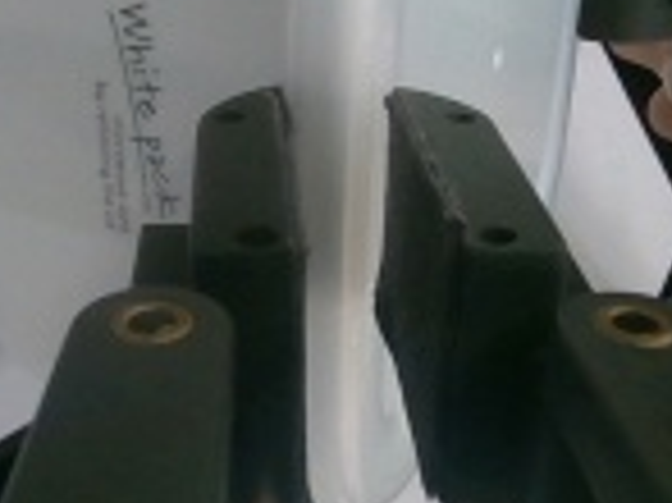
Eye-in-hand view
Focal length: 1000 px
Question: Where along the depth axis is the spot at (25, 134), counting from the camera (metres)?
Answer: 0.156 m

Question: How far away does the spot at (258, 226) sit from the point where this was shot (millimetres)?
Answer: 86 mm

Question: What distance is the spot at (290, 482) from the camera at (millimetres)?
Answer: 97 mm

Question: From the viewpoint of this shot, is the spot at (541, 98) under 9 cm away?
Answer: No

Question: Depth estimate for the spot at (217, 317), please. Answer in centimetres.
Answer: 7.9 cm

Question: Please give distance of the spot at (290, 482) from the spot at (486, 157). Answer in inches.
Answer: 1.4 in

